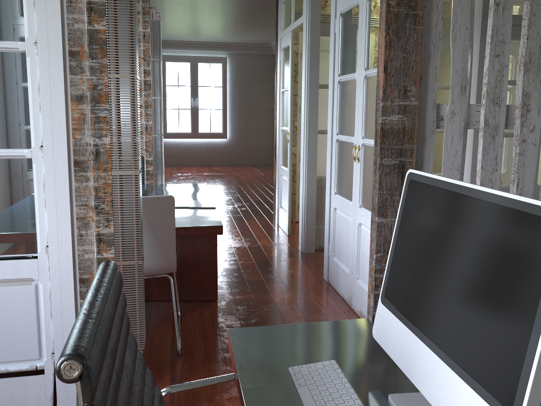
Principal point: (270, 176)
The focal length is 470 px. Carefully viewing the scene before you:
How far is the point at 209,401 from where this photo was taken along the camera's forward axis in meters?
2.19

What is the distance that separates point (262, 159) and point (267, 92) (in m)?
1.70

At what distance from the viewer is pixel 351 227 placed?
3.27 meters

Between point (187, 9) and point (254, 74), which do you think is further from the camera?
point (254, 74)

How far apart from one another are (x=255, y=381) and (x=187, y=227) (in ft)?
5.95

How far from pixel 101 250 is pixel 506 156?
4418 mm

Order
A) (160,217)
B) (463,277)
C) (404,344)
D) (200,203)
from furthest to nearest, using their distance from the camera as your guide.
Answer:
1. (200,203)
2. (160,217)
3. (404,344)
4. (463,277)

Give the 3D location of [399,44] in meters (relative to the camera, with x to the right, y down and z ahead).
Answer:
(0.57, -0.58, 2.05)

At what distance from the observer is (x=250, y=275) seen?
390cm

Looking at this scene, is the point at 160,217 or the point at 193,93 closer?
the point at 160,217

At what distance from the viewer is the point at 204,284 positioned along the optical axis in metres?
3.33

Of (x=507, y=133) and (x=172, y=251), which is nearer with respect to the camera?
(x=172, y=251)

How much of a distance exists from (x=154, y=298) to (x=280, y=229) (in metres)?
2.31

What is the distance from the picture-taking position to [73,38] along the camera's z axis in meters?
1.88

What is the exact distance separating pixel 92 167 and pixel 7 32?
2.05 ft

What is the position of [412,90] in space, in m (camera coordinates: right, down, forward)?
(0.64, -0.39, 2.10)

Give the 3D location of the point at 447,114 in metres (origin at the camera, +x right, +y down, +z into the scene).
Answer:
(0.83, -0.29, 2.19)

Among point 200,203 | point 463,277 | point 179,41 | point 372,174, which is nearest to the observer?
point 463,277

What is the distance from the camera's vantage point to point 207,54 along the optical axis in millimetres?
11375

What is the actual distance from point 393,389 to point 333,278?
2.62 m

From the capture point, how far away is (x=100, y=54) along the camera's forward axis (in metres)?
1.91

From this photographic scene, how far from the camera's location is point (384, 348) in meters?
1.08

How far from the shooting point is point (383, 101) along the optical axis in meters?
2.08
